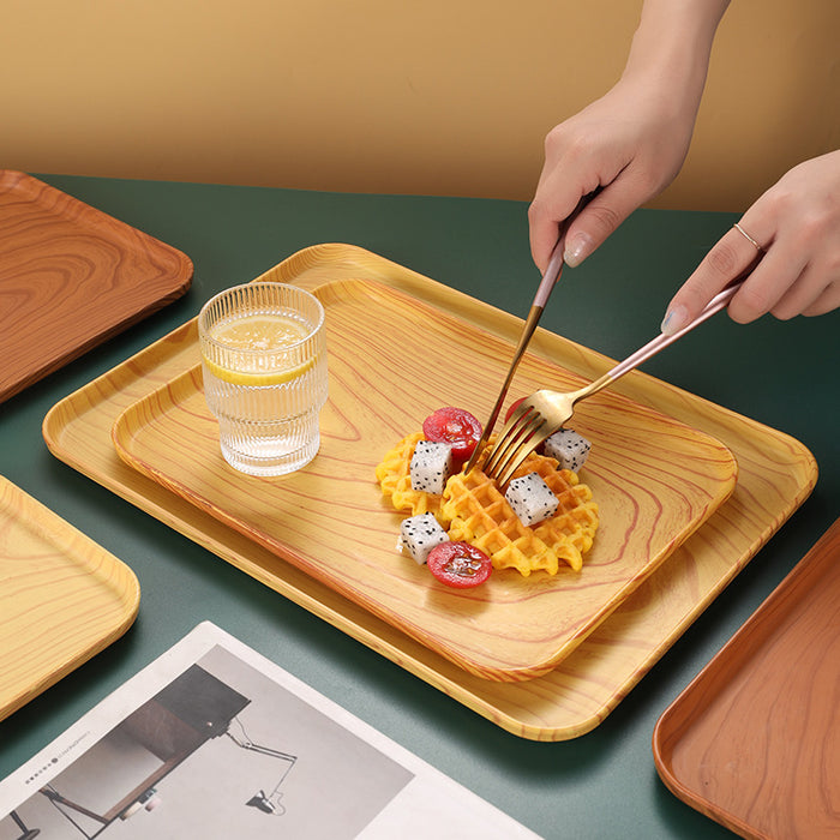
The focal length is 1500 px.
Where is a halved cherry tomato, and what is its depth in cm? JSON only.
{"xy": [459, 564], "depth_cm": 75.0}
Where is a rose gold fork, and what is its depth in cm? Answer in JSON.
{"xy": [562, 405], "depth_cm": 81.7}
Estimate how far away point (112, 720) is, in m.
0.70
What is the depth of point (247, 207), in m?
1.06
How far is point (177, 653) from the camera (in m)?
0.73
